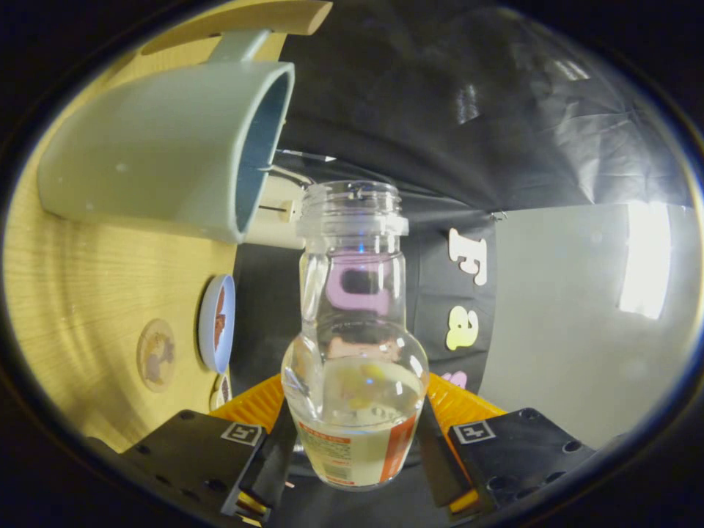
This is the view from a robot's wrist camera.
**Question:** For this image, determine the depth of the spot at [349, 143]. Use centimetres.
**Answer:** It's roughly 73.8 cm from the lens.

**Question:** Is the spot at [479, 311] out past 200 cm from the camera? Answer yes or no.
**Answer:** no

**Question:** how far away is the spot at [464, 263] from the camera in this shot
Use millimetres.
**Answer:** 1192 mm, roughly.

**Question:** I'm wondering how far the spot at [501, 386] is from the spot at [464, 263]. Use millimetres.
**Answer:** roughly 1035 mm

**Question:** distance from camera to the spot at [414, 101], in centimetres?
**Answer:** It's 48.6 cm away.

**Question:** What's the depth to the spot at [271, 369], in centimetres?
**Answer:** That's 70.8 cm.

